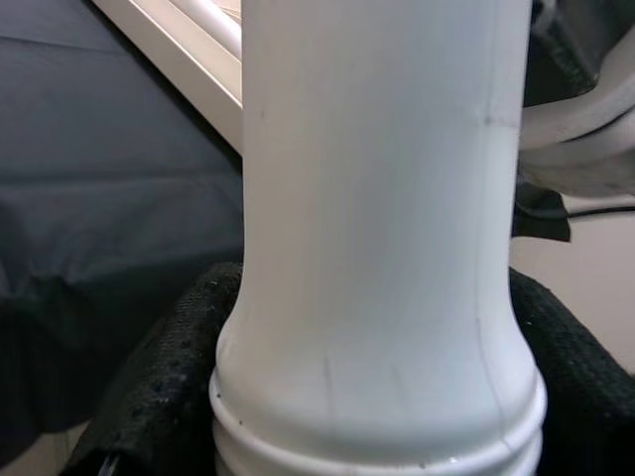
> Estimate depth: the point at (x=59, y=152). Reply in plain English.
In this image, the depth of the point at (x=59, y=152) is roughly 26.4 cm.
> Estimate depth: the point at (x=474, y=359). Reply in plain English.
In this image, the depth of the point at (x=474, y=359) is roughly 5.5 cm.
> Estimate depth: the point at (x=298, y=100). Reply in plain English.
In this image, the depth of the point at (x=298, y=100) is roughly 5.6 cm.
